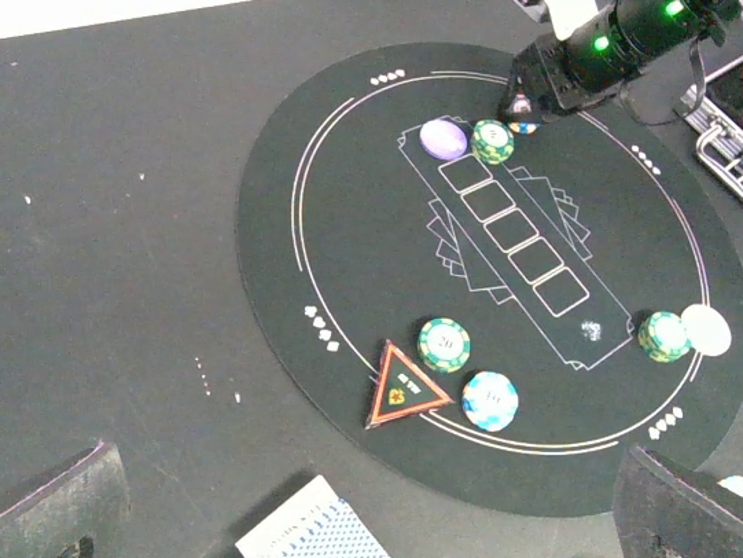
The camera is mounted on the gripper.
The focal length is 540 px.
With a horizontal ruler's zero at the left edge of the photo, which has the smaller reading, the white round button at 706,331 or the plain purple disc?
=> the plain purple disc
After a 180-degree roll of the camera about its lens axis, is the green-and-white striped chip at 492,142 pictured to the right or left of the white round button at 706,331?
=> right
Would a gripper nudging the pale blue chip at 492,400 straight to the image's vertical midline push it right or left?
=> left
